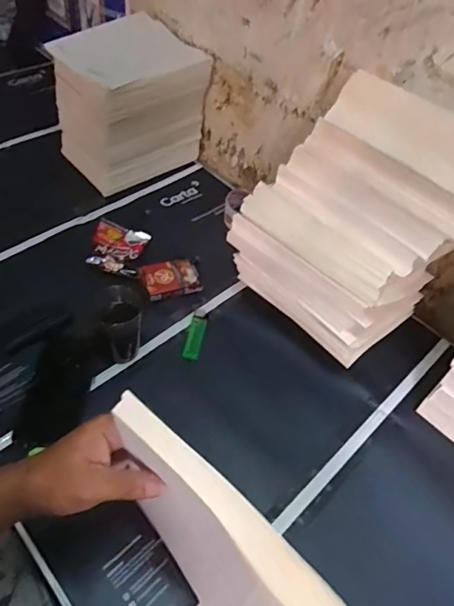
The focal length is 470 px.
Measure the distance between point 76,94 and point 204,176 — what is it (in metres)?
0.285

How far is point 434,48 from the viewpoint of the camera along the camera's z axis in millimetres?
554

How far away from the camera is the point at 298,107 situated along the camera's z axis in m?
0.733

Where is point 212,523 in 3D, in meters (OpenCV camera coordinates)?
(-0.015, 0.239, 0.525)

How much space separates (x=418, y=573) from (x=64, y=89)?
915mm

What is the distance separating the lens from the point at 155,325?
2.275 ft

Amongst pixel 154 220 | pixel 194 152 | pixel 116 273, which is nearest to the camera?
pixel 116 273

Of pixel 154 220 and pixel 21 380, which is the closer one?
pixel 21 380

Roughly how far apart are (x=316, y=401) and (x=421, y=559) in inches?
8.23

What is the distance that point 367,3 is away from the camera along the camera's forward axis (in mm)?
579

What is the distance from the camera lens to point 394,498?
22.56 inches

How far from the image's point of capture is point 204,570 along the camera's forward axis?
50.3cm

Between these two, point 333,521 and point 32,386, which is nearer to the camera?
point 333,521

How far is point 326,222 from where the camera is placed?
1.987 ft

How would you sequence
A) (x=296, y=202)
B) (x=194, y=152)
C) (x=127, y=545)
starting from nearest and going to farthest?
(x=127, y=545) → (x=296, y=202) → (x=194, y=152)

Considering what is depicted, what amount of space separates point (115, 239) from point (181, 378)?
0.883 feet

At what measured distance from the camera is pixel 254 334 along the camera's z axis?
28.00 inches

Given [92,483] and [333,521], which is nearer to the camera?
[92,483]

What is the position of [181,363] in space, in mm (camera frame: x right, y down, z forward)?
(-66, 85, 675)

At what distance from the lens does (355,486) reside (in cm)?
57.3

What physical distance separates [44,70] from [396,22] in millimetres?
939

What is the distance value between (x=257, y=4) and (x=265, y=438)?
0.642 meters

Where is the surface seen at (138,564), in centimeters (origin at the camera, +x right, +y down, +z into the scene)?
(-9.3, 27.1, 50.2)
